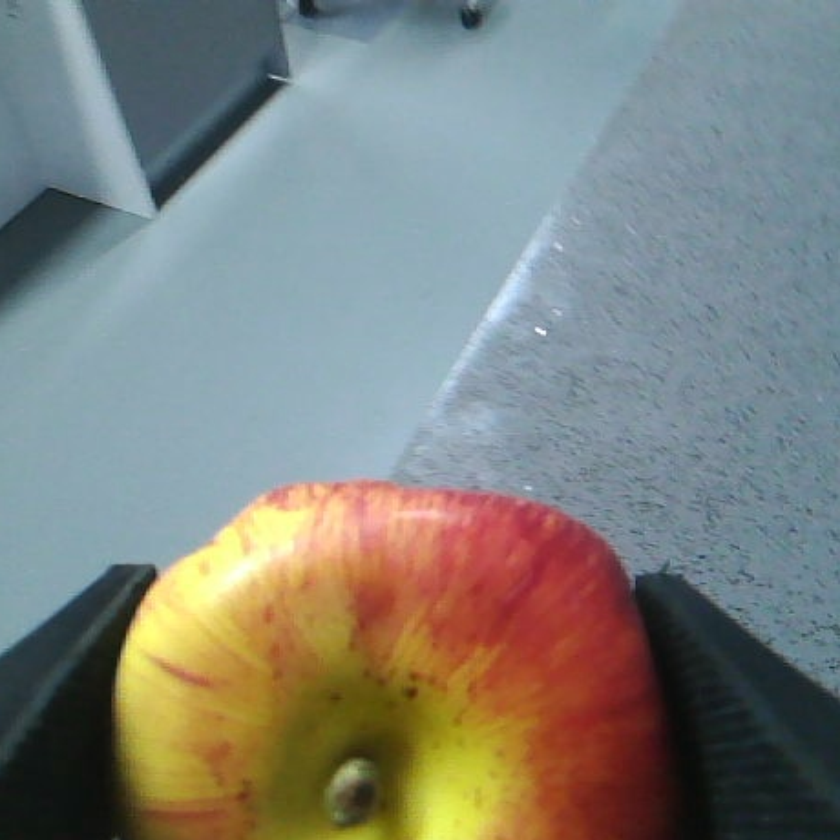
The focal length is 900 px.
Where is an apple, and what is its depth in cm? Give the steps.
Pixel: (386, 680)
Endpoints: (117, 679), (656, 679)
Apparent span = 656 - 117 = 539 px
Actual span ~ 5.8 cm
Depth = focal length * actual span / apparent span = 900 * 5.8 / 539 = 9.7 cm
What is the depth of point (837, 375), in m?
0.554
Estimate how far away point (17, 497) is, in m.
1.590
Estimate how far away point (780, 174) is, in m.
0.685
